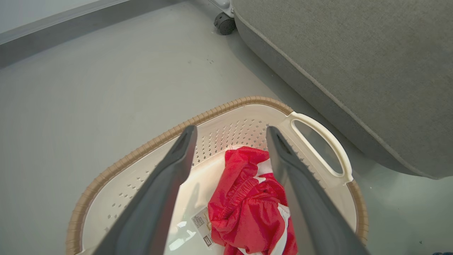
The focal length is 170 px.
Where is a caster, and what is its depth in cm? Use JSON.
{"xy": [225, 25], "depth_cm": 50.4}
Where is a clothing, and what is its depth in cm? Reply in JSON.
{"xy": [244, 198], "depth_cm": 25.4}
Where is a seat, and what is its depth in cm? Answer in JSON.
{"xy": [353, 64], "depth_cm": 26.8}
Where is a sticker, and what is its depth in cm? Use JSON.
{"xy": [202, 226], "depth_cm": 29.2}
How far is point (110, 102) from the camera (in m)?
0.390
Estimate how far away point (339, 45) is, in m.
0.270
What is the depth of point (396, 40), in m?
0.221
